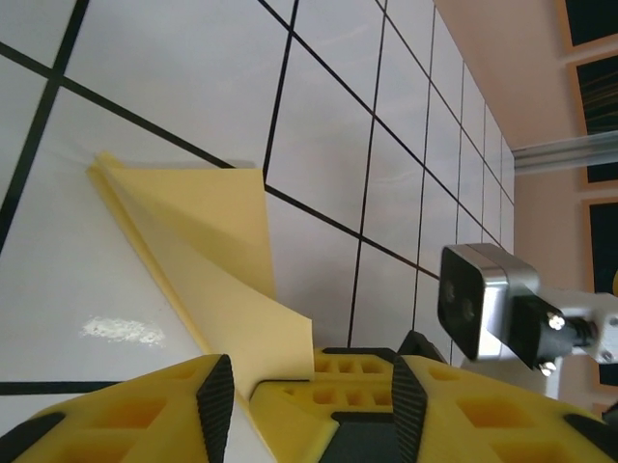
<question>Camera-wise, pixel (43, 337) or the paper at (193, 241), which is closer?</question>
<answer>Pixel (43, 337).</answer>
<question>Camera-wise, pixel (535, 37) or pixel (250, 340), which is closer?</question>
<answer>Pixel (250, 340).</answer>
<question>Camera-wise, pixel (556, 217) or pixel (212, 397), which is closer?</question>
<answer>Pixel (212, 397).</answer>
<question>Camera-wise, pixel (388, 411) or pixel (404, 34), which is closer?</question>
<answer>Pixel (388, 411).</answer>
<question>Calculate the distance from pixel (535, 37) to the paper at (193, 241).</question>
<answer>0.535 meters.</answer>
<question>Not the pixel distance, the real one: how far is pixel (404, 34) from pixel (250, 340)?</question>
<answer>0.323 meters.</answer>
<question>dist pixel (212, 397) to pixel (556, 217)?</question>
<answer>0.793 meters.</answer>
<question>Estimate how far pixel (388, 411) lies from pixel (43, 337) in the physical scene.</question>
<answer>0.125 meters.</answer>
